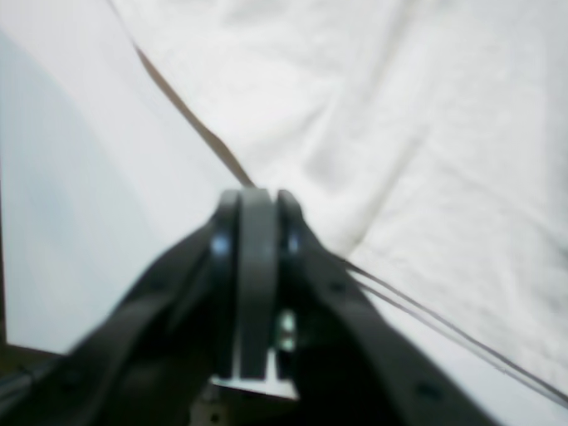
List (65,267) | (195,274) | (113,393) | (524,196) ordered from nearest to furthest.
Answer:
(113,393) → (195,274) → (524,196) → (65,267)

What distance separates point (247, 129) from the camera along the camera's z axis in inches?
8.14

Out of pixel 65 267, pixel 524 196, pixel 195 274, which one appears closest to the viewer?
pixel 195 274

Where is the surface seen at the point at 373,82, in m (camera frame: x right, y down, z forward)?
(0.035, -0.051, 0.187)

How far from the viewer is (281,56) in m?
0.201

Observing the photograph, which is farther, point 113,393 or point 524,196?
point 524,196

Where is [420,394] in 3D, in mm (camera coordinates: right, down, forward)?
(19, 26, 64)

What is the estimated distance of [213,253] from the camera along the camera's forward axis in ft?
0.316

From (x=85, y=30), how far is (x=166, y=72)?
0.060 meters

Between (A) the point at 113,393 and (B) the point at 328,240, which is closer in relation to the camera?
(A) the point at 113,393

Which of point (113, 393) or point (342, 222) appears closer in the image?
point (113, 393)

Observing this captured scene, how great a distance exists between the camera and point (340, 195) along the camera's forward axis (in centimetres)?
19.3

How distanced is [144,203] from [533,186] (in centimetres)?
17.2

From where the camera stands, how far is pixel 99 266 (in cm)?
24.0

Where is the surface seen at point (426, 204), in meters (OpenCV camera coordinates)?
(0.055, -0.003, 0.181)

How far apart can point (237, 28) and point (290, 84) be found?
37 mm

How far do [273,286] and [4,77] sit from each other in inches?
9.94

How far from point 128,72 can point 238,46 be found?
6.3 cm

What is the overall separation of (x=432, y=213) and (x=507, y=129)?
39 millimetres

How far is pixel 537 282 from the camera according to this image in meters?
0.170

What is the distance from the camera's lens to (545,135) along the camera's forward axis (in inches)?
6.64

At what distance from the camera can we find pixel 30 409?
0.184ft

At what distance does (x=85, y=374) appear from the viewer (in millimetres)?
62
